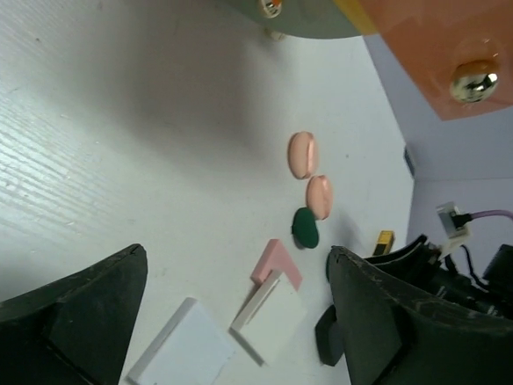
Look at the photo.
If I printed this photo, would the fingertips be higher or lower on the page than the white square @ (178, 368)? In the photo, the fingertips appear higher than the white square @ (178, 368).
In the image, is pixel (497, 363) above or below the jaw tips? Pixel (497, 363) appears below the jaw tips in the image.
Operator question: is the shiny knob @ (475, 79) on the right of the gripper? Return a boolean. true
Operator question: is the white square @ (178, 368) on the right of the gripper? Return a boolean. false
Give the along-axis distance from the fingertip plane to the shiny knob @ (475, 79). Around 8.8 centimetres to go.
